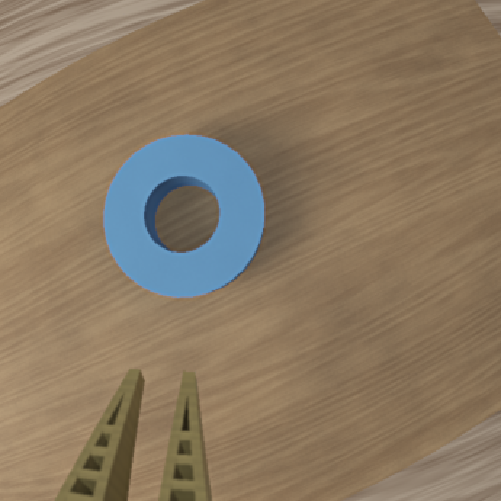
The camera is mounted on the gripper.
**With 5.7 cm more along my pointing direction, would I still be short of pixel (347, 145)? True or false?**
True

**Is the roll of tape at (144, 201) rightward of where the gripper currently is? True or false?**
False

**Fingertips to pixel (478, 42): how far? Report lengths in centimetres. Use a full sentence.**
Right now, pixel (478, 42) is 23 cm from the gripper tips.

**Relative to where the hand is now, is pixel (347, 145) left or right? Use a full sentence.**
Compared with the jaws, pixel (347, 145) is off to the right.

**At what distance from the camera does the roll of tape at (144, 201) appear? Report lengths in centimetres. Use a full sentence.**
Along the camera's viewing axis, the roll of tape at (144, 201) is 17 cm out.

